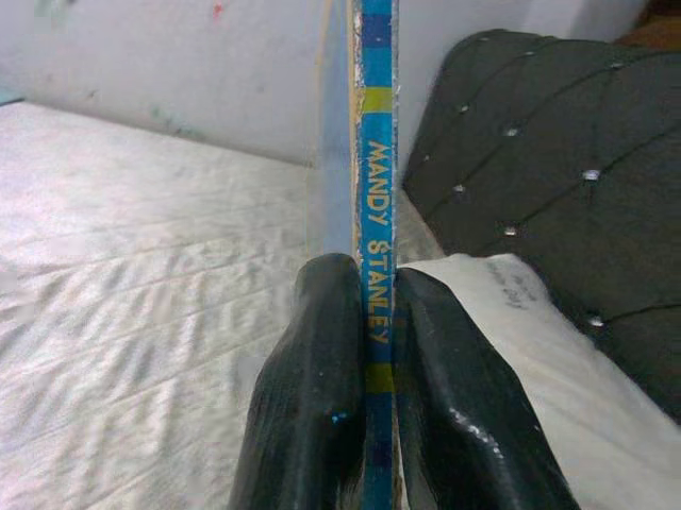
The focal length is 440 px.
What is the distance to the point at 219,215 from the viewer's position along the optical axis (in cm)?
98.6

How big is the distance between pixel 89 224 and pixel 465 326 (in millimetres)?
898

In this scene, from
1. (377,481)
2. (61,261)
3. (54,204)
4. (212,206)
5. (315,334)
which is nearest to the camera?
(315,334)

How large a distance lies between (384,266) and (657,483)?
0.48 m

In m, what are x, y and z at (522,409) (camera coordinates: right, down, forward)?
(0.025, 0.022, 0.062)

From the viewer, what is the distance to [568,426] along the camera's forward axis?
0.46m

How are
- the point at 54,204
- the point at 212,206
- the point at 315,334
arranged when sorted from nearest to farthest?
1. the point at 315,334
2. the point at 54,204
3. the point at 212,206

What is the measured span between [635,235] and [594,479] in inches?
14.50

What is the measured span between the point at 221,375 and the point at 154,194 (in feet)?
1.84

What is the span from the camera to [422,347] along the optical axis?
2.70 inches

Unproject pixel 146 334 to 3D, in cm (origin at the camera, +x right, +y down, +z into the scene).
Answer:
(-28.3, 11.1, 61.8)

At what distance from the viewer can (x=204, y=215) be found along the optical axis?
0.97 metres

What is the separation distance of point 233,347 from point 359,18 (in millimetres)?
613

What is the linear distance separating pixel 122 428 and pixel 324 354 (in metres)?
0.52

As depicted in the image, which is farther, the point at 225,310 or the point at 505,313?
the point at 225,310

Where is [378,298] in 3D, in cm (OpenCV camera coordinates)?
(0.6, 0.8, 8.6)

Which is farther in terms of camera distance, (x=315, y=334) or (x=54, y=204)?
(x=54, y=204)

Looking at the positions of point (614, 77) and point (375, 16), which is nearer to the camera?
point (375, 16)

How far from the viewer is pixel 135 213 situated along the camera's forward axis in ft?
2.93

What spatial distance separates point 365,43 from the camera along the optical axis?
0.08 metres

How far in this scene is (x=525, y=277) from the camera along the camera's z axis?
0.75 metres

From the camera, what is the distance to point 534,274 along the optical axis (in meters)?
0.78

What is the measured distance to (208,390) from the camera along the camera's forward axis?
565 millimetres
